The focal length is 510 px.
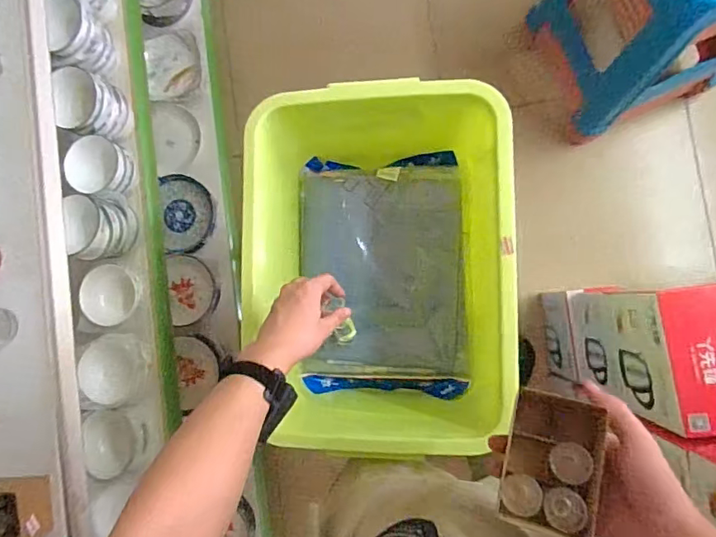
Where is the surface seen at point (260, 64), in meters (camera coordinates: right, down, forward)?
(-0.336, -0.699, 1.738)

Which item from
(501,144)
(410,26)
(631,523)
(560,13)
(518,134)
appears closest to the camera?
(631,523)

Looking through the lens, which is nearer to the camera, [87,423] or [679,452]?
[679,452]

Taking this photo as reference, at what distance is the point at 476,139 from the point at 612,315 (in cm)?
38.8

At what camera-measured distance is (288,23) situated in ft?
5.694

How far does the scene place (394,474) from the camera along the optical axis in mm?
677

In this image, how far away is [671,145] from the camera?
1413mm

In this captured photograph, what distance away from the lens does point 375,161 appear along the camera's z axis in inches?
39.67

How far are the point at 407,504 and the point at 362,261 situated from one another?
1.494 feet

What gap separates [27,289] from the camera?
0.830 metres

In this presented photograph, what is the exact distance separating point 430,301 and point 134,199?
0.602 m

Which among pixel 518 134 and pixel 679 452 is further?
pixel 518 134

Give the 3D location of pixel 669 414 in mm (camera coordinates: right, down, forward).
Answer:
(446, 210, 776)

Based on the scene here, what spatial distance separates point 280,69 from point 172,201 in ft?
2.279

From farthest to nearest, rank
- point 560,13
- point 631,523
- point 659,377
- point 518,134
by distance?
1. point 518,134
2. point 560,13
3. point 659,377
4. point 631,523

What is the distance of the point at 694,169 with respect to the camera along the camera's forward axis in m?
1.401

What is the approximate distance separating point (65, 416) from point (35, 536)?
15.0 centimetres

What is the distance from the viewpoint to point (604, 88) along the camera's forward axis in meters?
1.198

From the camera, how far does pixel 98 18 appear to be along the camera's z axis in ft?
3.199

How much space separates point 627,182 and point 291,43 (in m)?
1.142

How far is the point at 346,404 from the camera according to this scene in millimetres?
922

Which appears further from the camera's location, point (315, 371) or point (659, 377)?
point (315, 371)

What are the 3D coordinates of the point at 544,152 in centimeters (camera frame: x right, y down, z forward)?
(54.3, -34.0, 155.2)
